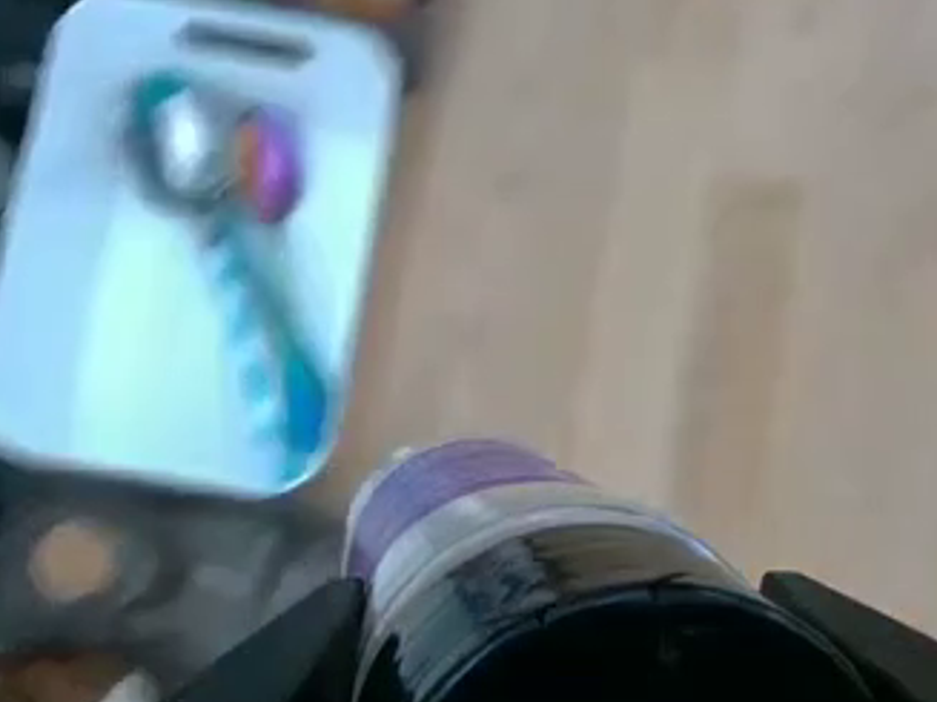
(1) Determine whether the bottle at x=537, y=634 is within 10 centimeters of the end-effector fingertips.
Solution: yes
